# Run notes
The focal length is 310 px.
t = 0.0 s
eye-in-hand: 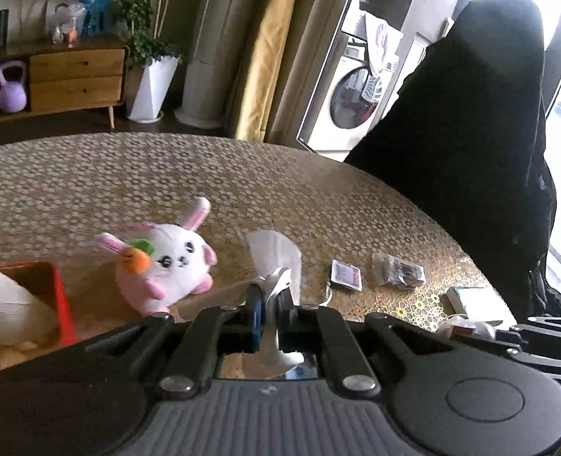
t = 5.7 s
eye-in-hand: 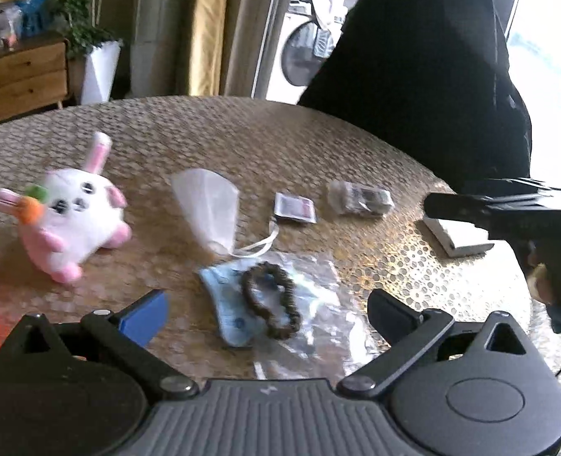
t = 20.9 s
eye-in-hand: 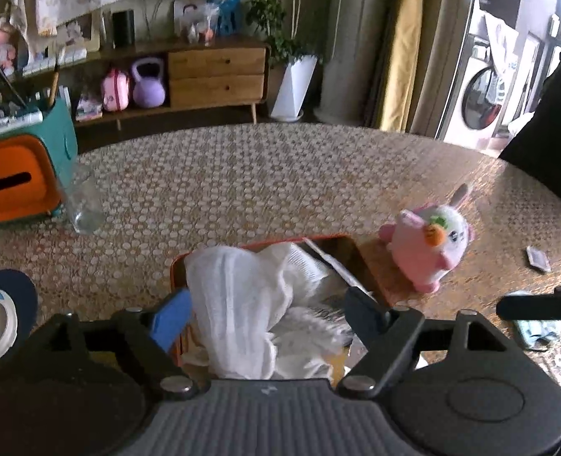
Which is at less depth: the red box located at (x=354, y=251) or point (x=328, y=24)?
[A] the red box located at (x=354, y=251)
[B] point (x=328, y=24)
A
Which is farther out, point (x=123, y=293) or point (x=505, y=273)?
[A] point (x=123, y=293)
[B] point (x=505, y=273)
B
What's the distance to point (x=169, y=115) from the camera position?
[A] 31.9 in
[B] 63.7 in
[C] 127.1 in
B
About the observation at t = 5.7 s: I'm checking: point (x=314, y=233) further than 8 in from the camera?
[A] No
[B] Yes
B
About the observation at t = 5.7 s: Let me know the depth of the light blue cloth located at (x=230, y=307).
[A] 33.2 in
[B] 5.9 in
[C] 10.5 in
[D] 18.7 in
C
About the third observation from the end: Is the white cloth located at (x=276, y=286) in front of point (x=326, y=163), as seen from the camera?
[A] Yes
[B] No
A
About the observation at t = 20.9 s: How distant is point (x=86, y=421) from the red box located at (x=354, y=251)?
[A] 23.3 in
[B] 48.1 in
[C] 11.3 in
C
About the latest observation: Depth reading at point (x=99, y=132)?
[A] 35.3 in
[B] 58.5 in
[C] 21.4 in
B
